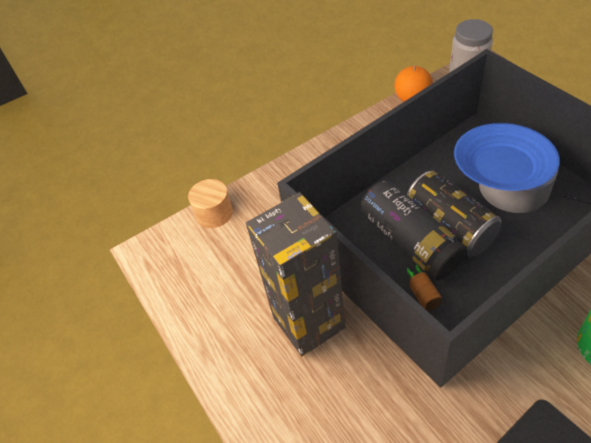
From the lens, the can located at (456, 212) is about 76.0 centimetres away.
From the lens, the spot at pixel (261, 130) is about 237.0 centimetres away.
From the lens, the box located at (299, 272) is about 59.6 centimetres away.
